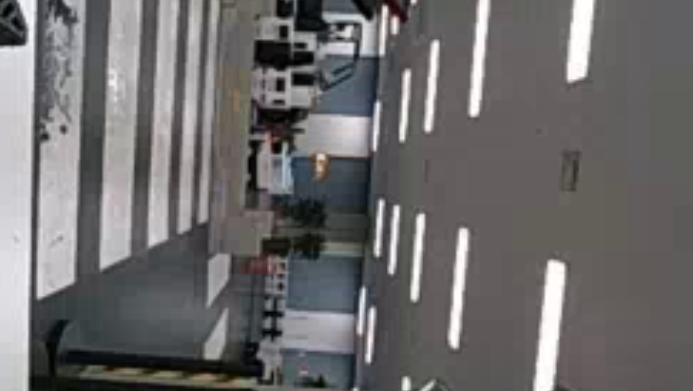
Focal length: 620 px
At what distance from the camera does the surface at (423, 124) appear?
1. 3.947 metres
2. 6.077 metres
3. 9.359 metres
3
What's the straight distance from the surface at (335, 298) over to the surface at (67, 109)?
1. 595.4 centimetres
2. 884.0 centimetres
2
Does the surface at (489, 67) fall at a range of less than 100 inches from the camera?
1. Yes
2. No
2
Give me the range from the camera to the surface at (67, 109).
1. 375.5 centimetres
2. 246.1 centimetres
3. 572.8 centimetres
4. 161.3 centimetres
2
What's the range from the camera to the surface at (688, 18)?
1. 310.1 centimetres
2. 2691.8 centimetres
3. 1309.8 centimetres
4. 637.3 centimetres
1
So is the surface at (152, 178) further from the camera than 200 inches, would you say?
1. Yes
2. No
2
